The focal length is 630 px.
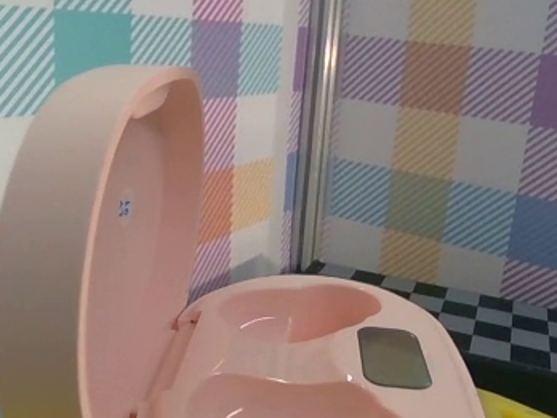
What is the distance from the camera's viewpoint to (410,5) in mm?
817

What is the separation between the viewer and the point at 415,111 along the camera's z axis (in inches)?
33.19

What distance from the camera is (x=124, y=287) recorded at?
88 millimetres

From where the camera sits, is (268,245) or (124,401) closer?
(124,401)

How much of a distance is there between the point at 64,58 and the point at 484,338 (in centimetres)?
49.6

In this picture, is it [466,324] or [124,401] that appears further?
[466,324]

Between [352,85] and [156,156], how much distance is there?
2.687 ft

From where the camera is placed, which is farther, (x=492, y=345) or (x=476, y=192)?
(x=476, y=192)

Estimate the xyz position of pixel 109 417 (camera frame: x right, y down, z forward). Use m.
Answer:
(-0.018, 0.022, 0.068)

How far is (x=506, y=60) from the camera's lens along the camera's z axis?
2.506 ft

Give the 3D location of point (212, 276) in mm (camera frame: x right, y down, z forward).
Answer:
(-83, 85, 804)

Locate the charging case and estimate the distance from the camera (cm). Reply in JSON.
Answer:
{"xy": [319, 410], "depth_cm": 7.1}

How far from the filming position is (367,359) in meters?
0.079

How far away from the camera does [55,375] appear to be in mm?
58

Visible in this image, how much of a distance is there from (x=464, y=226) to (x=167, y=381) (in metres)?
0.806

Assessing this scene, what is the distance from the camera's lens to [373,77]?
2.842 feet

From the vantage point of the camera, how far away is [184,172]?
9.9 centimetres
